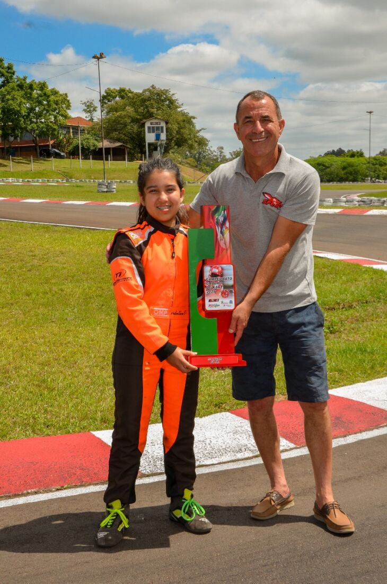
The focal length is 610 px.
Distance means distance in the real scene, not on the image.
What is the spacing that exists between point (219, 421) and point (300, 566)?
1.95m

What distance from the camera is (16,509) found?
3445mm

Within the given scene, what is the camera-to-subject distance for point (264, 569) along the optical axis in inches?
112

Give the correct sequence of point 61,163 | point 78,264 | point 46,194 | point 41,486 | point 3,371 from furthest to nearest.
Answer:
point 61,163, point 46,194, point 78,264, point 3,371, point 41,486

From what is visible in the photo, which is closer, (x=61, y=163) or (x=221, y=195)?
(x=221, y=195)

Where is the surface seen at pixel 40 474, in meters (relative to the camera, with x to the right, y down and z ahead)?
(-0.96, 1.15, 3.83)

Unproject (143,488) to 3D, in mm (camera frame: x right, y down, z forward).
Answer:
(-306, 1202, 3738)

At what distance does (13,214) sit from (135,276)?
51.3 feet

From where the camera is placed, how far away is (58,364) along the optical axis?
6.26 meters

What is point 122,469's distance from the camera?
3.13m

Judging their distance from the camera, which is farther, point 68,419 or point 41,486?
point 68,419

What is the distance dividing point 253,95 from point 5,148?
78.1 m

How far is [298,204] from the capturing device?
10.4ft

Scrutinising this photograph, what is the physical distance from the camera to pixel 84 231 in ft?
47.8

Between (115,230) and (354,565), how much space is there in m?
12.7

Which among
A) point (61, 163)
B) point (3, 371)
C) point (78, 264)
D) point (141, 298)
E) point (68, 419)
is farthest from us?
point (61, 163)

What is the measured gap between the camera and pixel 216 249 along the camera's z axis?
3066mm

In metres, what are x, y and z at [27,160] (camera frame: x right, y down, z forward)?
(-19.62, -15.52, 72.25)

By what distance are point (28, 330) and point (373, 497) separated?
205 inches

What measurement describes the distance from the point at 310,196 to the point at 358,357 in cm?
363

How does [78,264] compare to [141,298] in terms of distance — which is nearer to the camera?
[141,298]

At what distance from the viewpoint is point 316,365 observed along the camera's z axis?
10.7 ft

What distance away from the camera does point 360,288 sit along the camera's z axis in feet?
32.0
